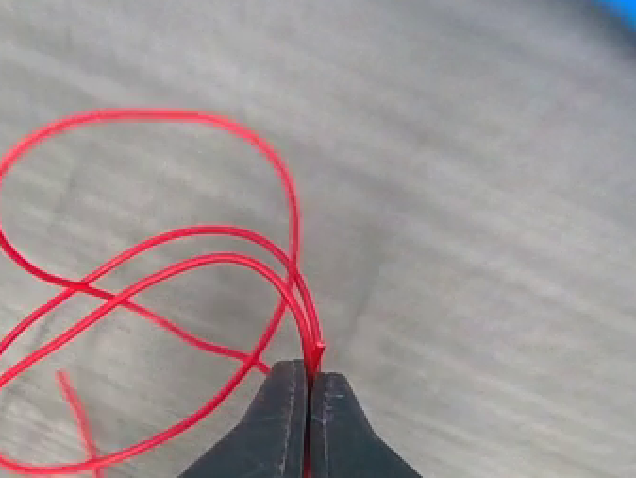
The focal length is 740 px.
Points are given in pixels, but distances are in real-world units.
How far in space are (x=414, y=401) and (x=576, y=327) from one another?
1.94 inches

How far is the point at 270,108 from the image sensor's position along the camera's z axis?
0.206 metres

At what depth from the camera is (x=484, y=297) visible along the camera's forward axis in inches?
7.91

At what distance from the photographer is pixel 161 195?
201 millimetres

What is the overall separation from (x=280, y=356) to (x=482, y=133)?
83mm

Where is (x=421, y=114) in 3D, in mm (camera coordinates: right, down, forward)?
(29, -34, 208)

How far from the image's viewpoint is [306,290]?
0.199 metres

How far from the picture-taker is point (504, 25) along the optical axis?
213 millimetres

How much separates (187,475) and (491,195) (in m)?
0.139

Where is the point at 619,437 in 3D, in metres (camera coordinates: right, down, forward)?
(0.082, 0.054, 0.197)

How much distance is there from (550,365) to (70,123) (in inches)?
5.74

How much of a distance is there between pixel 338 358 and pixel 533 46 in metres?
0.103

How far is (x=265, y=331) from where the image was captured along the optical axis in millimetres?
197

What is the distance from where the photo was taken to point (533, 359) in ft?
0.652

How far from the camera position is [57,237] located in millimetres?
199

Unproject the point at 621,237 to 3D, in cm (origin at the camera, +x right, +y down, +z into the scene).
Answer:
(8.4, 0.0, 20.5)

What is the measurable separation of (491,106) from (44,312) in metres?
0.134

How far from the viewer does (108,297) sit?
7.74 inches
